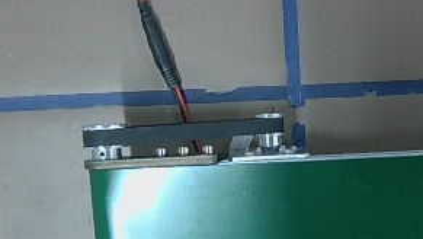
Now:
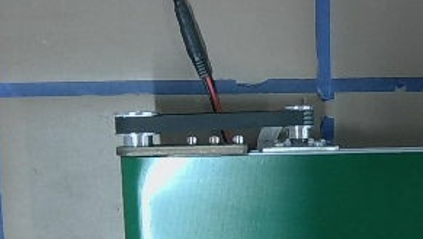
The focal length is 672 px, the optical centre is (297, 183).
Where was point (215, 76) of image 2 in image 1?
[185, 86]
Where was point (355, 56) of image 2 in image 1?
[324, 61]
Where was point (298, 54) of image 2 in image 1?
[267, 61]
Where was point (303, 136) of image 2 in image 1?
[274, 144]
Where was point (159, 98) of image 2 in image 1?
[128, 110]
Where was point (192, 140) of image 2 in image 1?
[161, 152]
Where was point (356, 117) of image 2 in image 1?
[328, 123]
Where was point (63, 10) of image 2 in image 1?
[28, 24]
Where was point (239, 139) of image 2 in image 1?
[208, 149]
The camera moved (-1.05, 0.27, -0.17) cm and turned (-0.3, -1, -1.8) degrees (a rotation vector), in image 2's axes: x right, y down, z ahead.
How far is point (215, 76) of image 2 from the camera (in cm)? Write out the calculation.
Match in image 1: (185, 86)
Lens distortion: small
With the camera's turn undone = (185, 86) rotated by (0.3, 1, 1.8) degrees = (200, 79)
Shift in x = 200 - 215 = -15 px
Pixels from centre = 200 - 297 = -97 px
Depth = (focal length · move right - pixels from centre · move ahead) / shift = (672 · (-1.05) - (-97) · (-0.17)) / (-15) = (-705.6 - 16.49) / (-15) = -722.09 / (-15) = 48.1 cm
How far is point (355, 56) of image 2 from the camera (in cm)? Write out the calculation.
Match in image 1: (324, 61)
Lens distortion: small
With the camera's turn undone = (324, 61) rotated by (0.3, 1, 1.8) degrees = (340, 58)
Shift in x = 340 - 355 = -15 px
Pixels from centre = 340 - 297 = 43 px
Depth = (focal length · move right - pixels from centre · move ahead) / shift = (672 · (-1.05) - 43 · (-0.17)) / (-15) = (-705.6 - (-7.31)) / (-15) = -698.29 / (-15) = 46.6 cm
